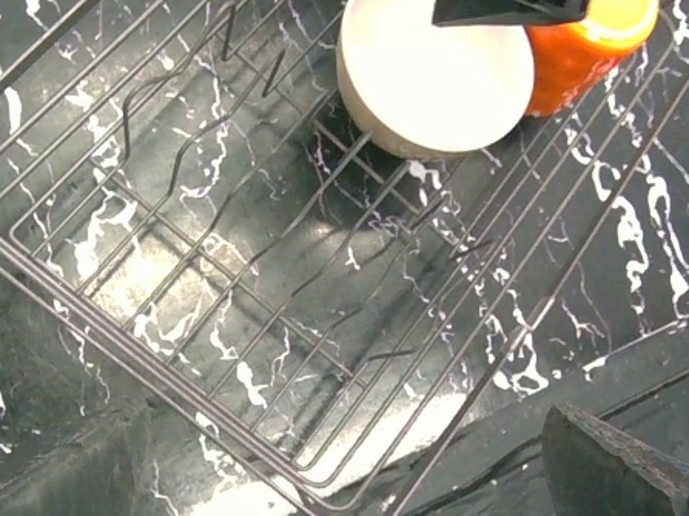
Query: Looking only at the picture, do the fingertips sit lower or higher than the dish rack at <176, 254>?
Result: lower
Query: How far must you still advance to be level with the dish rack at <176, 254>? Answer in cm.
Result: 20.9 cm
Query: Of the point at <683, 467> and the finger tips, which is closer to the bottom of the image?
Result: the point at <683, 467>
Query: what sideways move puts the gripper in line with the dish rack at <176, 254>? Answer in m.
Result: left 0.103 m
